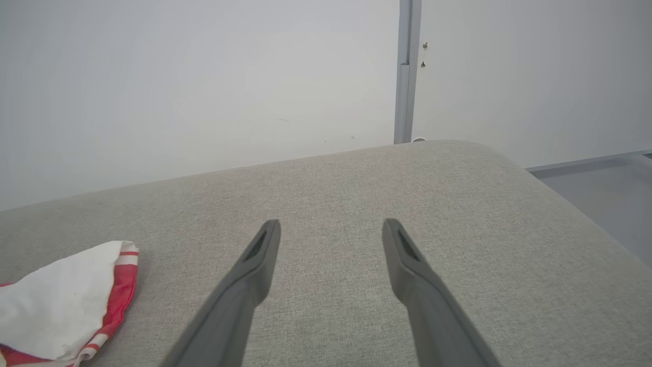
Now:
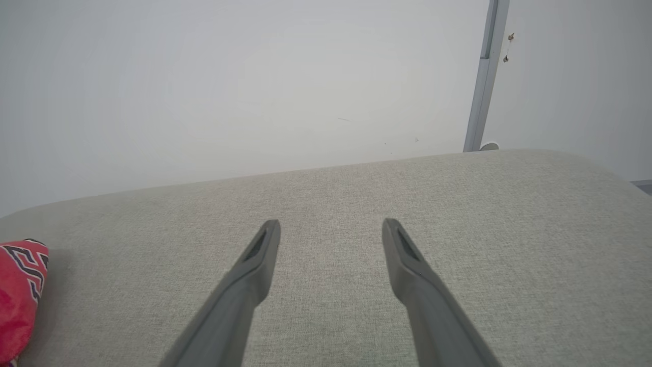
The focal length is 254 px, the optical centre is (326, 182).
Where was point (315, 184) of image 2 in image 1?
[255, 176]
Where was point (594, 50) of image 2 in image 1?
[496, 55]
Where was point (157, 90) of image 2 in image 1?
[98, 96]
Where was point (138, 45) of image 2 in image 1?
[78, 52]
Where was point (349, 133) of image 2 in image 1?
[291, 132]
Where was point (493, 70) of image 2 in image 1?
[413, 74]
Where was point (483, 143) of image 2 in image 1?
[412, 139]
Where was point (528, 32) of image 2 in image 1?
[440, 42]
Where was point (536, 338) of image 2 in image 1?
hidden
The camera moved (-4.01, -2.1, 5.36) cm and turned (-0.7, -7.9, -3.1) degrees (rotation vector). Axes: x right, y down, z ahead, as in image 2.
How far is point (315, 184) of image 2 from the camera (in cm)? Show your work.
Same point in image 1: (255, 176)
Lens distortion: small
With the camera's turn undone = (255, 176) rotated by (0.7, 7.9, 3.1) degrees = (292, 170)
Shift in x = 292 - 315 = -23 px
Pixels from centre = 292 - 326 = -34 px
Depth = (focal length * move right - pixels from centre * move ahead) / shift = (254 * (-4.01) - (-34) * 5.36) / (-23) = (-1018.54 - (-182.24)) / (-23) = -836.3 / (-23) = 36.4 cm
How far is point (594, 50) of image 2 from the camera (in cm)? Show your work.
Same point in image 1: (496, 55)
Lens distortion: too large to triangulate
Depth by eye ~ 50.9 cm
